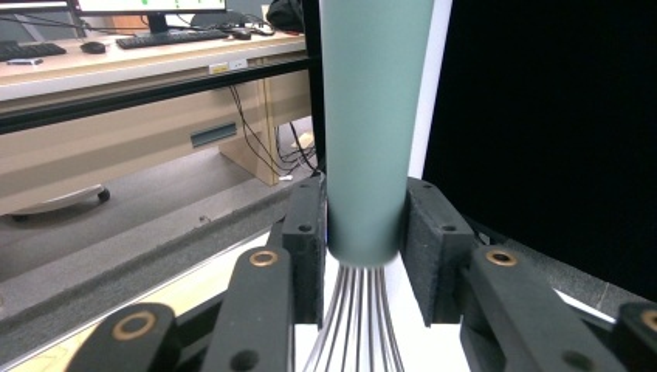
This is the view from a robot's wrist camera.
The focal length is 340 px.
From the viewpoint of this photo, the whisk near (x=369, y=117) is 8cm away.
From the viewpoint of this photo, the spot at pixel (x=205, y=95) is 137cm away.
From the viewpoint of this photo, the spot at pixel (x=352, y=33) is 7cm away.
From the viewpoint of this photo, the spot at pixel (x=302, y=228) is 8cm away.
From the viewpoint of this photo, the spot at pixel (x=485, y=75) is 79cm away.
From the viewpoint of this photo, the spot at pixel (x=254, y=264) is 7cm away.
